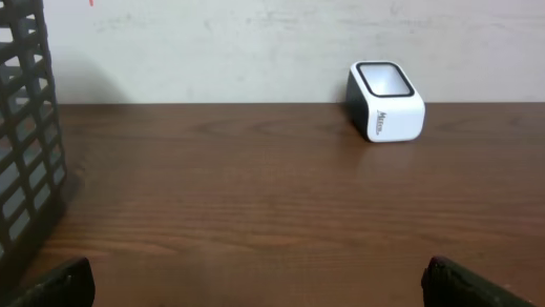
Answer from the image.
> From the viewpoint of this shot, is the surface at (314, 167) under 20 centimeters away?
No.
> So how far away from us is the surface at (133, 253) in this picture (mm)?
312 millimeters.
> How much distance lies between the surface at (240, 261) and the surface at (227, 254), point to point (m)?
0.015 meters.
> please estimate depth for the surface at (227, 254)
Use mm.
318 millimeters.
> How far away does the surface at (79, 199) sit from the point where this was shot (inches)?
14.7 inches.
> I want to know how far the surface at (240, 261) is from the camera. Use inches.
12.3 inches.
